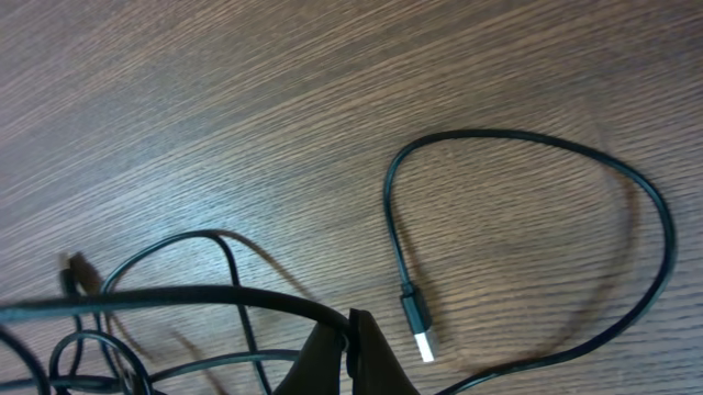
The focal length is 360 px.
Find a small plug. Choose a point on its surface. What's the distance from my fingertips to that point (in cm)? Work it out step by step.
Where the fingertips would meet: pixel (347, 327), depth ≈ 9.5 cm
Small plug: pixel (415, 308), depth ≈ 15.5 cm
Ahead = object depth - fingertip depth = 15.5 - 9.5 = 6.0 cm
Right of the fingertips ≈ 3.0 cm
Down from the fingertips ≈ 1.4 cm
Distance = √(ahead² + right² + down²) = √(6.0² + 3.0² + 1.4²) = 6.9 cm
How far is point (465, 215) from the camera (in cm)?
15.6
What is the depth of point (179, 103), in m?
0.20
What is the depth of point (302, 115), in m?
0.18
